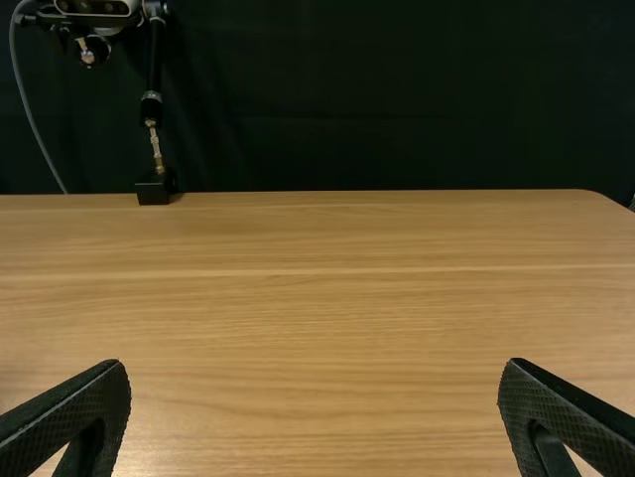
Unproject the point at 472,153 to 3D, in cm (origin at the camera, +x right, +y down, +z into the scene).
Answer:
(30.7, -16.5, 72.8)

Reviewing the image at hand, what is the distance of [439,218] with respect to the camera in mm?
540

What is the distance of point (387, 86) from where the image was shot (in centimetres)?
67.7

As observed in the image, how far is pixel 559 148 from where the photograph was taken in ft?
2.356

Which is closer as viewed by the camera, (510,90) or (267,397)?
(267,397)

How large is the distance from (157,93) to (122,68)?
11.0cm

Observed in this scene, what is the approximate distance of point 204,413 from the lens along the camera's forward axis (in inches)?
10.58

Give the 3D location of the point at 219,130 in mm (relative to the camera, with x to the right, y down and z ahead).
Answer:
(-171, -206, 723)

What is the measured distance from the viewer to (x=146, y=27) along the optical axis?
0.619m

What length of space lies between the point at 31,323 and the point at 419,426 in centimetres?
34.9

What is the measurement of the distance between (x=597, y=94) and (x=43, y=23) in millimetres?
850

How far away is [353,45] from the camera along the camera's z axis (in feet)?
2.125

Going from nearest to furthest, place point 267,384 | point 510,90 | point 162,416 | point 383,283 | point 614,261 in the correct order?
point 162,416, point 267,384, point 383,283, point 614,261, point 510,90

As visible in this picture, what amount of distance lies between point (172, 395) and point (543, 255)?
42.2 centimetres

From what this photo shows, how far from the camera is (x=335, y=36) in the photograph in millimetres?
642

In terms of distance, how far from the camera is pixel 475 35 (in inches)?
24.99

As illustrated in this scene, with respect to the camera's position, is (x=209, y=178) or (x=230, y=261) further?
(x=209, y=178)

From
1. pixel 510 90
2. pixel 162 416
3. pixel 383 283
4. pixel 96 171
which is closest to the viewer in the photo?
pixel 162 416

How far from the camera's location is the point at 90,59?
1.589 ft

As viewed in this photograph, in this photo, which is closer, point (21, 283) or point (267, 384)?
point (267, 384)

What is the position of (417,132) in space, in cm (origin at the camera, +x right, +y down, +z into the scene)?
(19.7, -19.9, 71.2)

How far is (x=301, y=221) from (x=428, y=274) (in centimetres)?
19.3

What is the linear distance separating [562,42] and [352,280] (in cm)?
57.6
